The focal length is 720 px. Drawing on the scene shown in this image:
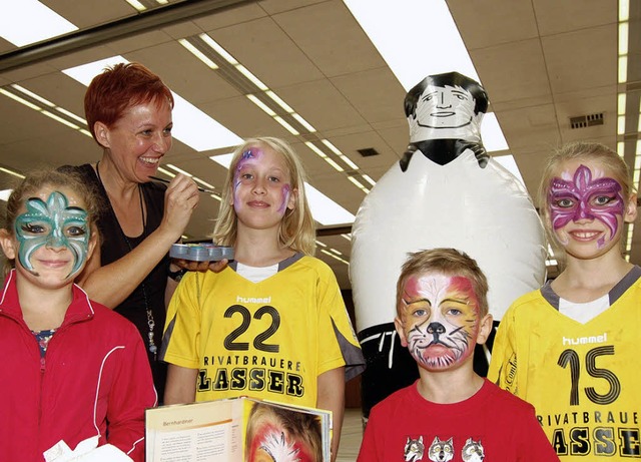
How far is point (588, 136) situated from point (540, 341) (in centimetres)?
615

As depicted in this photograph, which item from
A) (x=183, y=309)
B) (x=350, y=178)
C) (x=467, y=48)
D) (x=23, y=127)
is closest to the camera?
(x=183, y=309)

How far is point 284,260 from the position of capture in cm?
222

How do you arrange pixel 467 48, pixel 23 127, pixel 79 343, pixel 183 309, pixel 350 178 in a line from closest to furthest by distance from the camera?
pixel 79 343, pixel 183 309, pixel 467 48, pixel 23 127, pixel 350 178

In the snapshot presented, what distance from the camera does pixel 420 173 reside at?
245 cm

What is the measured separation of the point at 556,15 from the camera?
504 cm

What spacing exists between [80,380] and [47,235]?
1.30 ft

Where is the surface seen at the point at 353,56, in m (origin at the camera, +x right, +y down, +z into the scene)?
(0.25, -1.36, 5.59)

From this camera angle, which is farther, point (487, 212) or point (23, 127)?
point (23, 127)

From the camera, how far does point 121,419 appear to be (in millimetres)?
1843

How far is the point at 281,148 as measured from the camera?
232 centimetres

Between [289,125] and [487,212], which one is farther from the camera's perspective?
[289,125]

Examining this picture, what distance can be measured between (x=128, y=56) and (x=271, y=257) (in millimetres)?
3898

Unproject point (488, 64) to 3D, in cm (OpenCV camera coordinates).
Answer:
(135, -133, 573)

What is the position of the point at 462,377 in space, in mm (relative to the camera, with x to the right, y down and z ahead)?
(350, 361, 1766)

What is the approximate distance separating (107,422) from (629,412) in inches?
54.5

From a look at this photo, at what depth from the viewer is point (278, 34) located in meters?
5.25

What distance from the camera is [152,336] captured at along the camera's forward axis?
2.30 meters

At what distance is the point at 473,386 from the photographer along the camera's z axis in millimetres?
1753

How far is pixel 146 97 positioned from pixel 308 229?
714 millimetres

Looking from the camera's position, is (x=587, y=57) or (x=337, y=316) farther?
(x=587, y=57)

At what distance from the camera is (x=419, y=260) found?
186cm

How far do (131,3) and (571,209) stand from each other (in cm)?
379
